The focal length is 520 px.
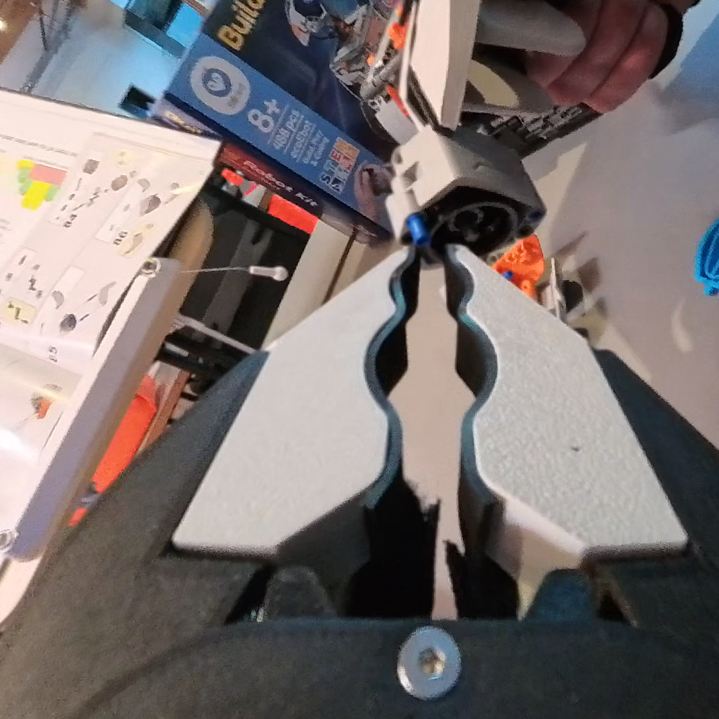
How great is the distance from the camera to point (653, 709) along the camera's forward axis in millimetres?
46

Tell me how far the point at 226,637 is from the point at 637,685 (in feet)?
0.129

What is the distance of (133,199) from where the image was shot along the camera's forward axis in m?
0.423

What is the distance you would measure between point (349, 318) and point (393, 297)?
1.2 cm

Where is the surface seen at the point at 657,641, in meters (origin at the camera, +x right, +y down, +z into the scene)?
(0.030, 0.027, 0.051)

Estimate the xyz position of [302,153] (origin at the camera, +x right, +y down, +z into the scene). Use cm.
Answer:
(-4.6, -18.6, 45.1)

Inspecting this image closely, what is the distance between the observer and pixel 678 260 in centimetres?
21.3

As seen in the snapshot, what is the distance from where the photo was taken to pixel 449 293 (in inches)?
4.94

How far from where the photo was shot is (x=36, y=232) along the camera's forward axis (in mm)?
443

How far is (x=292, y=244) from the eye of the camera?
5.412ft

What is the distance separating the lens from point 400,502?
31.4cm

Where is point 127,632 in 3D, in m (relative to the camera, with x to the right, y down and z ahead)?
(-0.024, 0.028, 0.063)

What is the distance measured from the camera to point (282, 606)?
0.204 ft

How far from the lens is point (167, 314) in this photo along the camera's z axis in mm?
407
